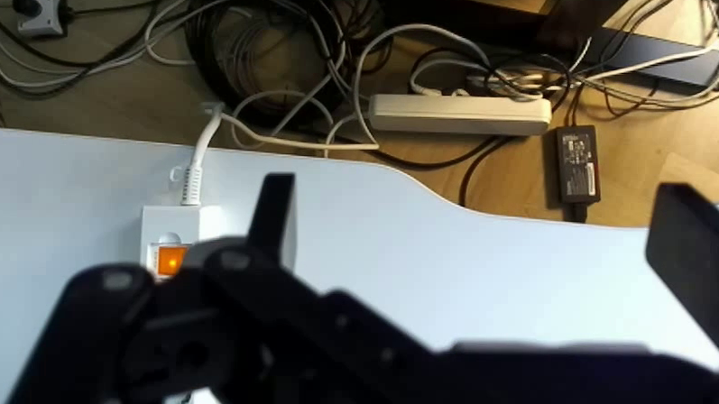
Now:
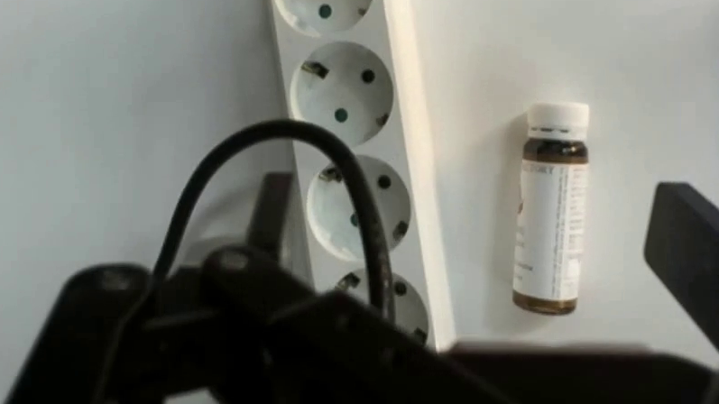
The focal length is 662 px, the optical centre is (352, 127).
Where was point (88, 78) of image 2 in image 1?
[26, 327]
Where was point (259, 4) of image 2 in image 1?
hidden
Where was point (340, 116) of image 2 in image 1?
hidden
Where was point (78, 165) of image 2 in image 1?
[8, 381]
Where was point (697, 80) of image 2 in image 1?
hidden
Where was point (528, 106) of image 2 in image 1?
hidden
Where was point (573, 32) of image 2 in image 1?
hidden
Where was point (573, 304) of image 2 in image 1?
out of view
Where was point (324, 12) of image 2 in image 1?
hidden
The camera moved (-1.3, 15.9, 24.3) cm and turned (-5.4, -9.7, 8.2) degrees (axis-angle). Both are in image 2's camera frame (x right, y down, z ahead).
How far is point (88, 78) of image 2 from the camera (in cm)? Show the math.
Match in image 1: (26, 327)
Lens distortion: small
With the camera's turn undone = (26, 327) rotated by (5.4, 9.7, -8.2) degrees = (186, 284)
Parallax in y = 284 - 78 = 206 px
Pixels from centre = 284 - 127 = 157 px
Depth = (focal length × move down - pixels from centre × move ahead) / parallax = (662 × 15.9 - 157 × 24.3) / 206 = (10525.8 - 3815.1) / 206 = 6710.7 / 206 = 32.6 cm
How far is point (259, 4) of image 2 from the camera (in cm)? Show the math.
Match in image 1: hidden, so can't triangulate
Depth ≈ 29.9 cm
